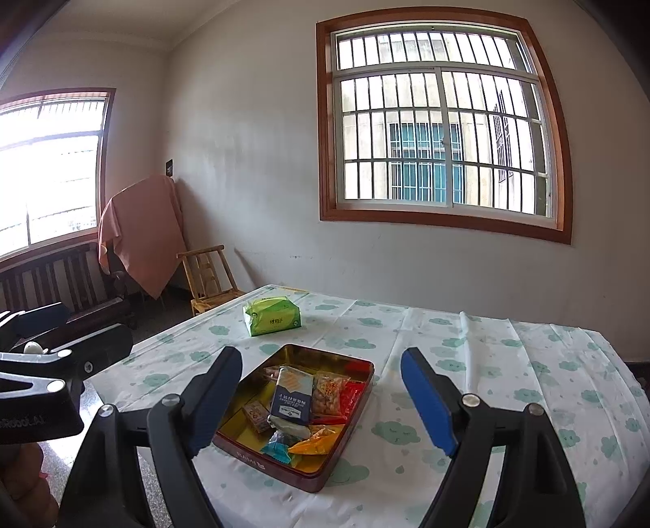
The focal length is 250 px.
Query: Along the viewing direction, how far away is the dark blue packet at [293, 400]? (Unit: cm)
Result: 31.7 cm
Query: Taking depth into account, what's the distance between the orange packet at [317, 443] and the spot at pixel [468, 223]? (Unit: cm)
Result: 127.4 cm
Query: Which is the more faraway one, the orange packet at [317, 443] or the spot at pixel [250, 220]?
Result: the spot at pixel [250, 220]
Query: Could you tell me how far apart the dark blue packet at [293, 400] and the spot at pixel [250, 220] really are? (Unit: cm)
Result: 167.8 cm
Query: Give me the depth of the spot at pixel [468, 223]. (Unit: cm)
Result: 112.7 cm
